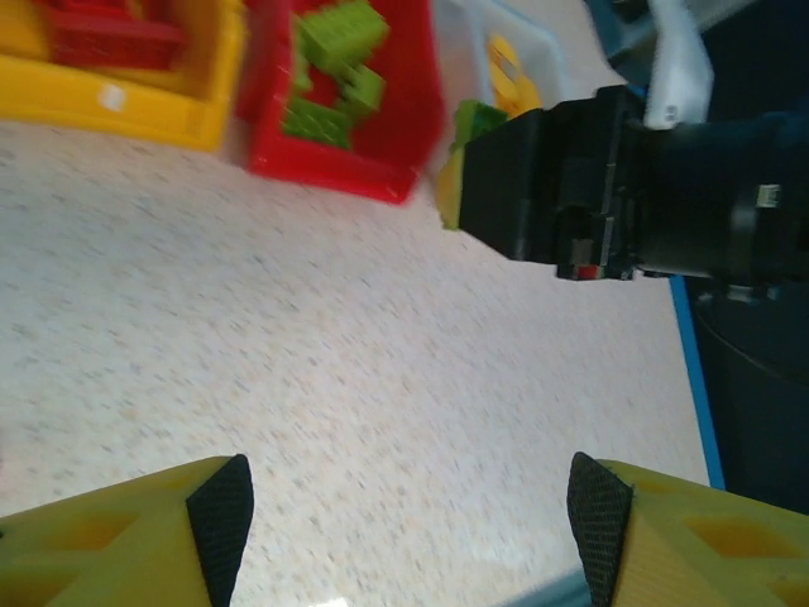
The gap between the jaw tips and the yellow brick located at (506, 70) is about 0.405 m.
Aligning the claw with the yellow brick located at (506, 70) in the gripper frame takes 0.078 m right and 0.060 m up.
